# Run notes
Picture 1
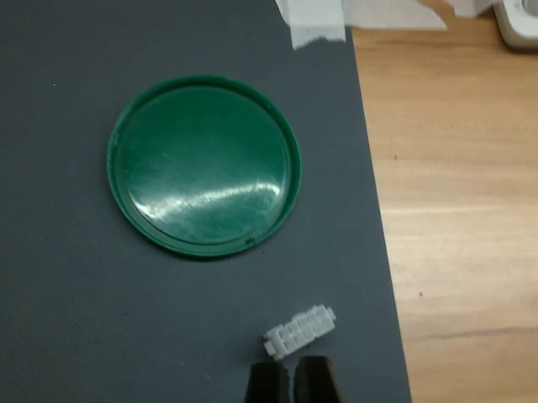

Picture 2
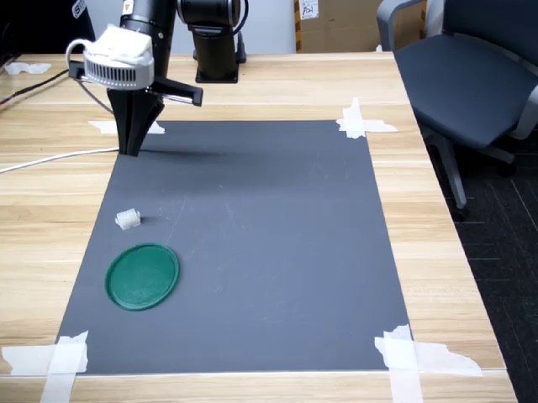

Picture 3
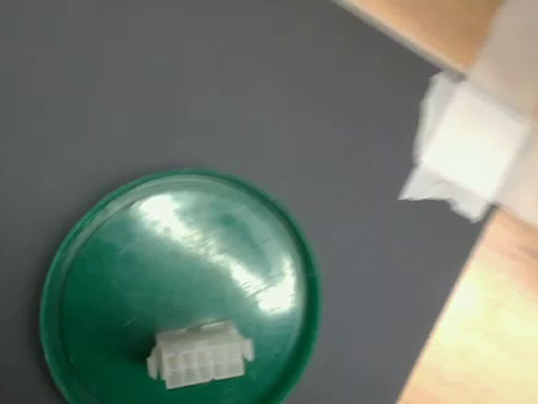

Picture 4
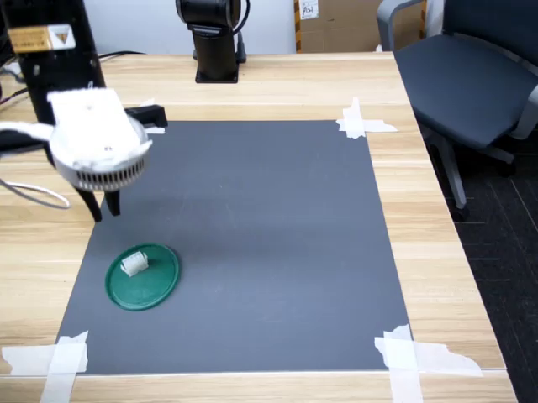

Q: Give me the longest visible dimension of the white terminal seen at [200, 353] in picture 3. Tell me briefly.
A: Probably 3.2cm.
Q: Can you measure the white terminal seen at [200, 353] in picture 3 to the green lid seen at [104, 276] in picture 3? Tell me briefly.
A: Somewhere around 4.0cm.
